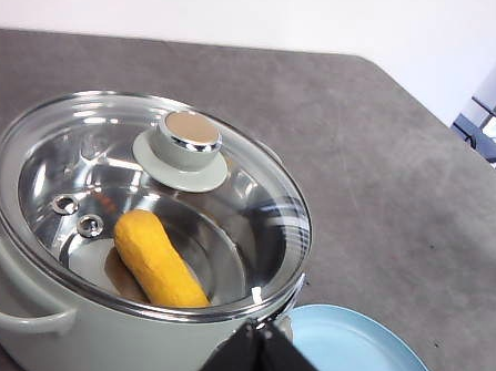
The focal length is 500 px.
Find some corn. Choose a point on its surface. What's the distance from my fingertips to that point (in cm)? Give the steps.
Where the fingertips would meet: at (257, 334), depth ≈ 13.3 cm
Corn: at (159, 259), depth ≈ 40.9 cm
Ahead = object depth − fingertip depth = 40.9 − 13.3 = 27.6 cm
Right of the fingertips ≈ -8.0 cm
Down from the fingertips ≈ -0.5 cm
Distance = √(ahead² + right² + down²) = √(27.6² + (-8.0)² + (-0.5)²) = 28.7 cm
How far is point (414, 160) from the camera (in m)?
0.88
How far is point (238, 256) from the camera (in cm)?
47.3
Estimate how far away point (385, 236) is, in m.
0.69
